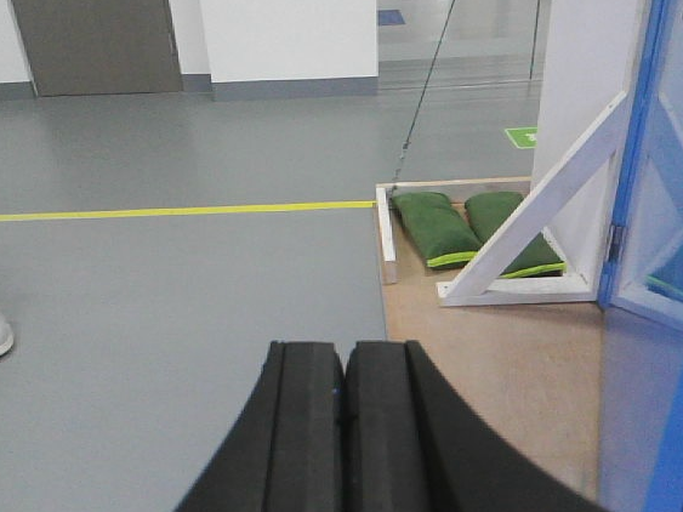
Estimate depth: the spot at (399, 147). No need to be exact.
271cm.
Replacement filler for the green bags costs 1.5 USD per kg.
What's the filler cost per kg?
1.5 USD per kg
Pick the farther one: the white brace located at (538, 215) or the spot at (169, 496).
The white brace located at (538, 215).
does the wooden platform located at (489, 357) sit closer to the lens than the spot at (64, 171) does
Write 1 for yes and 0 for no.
1
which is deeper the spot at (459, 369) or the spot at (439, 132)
The spot at (439, 132).
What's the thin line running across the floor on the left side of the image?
It's a strip of yellow floor marking.
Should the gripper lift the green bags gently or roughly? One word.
Gently
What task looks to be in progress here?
No clear task is visible; the gripper is just facing a open floor area with a braced door frame on the right.
